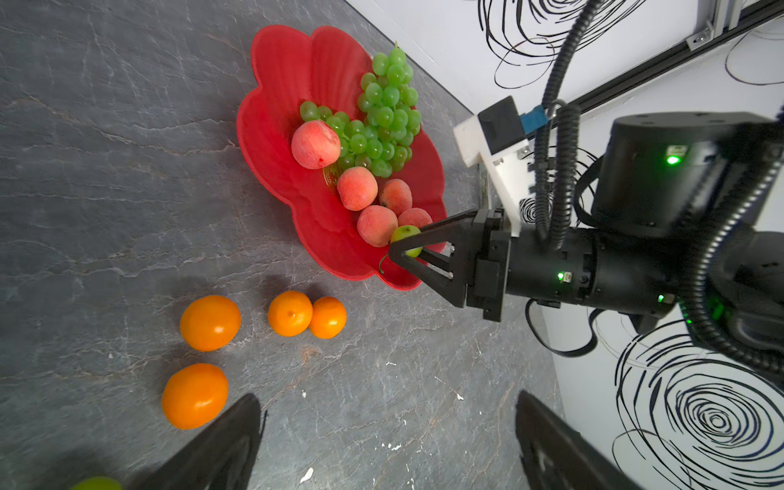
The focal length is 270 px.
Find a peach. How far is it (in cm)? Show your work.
Position in the image: (314, 141)
Opposite edges: (298, 163), (332, 129)
Size in the image = √((332 - 298)² + (163 - 129)²) = 48 px
Real size ≈ 4.2 cm
Depth = focal length × real size / size in the image = 270 × 4.2 / 48 = 23.6 cm
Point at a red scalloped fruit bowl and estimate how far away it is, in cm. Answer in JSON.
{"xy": [306, 67], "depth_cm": 26.4}
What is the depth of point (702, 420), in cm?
52.0
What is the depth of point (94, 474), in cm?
13.9
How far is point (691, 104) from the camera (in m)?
0.565
